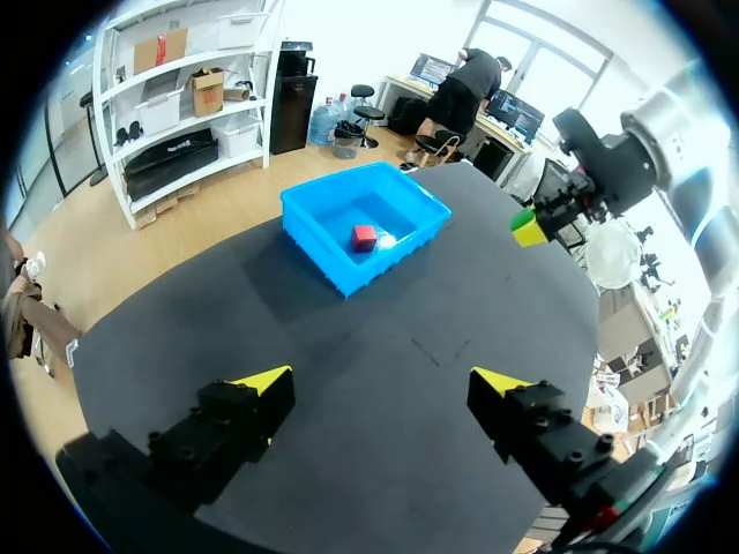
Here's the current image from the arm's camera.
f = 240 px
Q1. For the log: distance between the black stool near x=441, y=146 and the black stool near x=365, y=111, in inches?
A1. ~31.9 inches

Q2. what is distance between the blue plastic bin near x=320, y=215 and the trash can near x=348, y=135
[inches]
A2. ~67.1 inches

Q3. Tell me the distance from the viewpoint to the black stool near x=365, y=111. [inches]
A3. ~72.4 inches

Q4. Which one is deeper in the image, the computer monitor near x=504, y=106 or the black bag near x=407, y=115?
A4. The black bag

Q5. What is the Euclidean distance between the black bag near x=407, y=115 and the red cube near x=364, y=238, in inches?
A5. ~109.3 inches

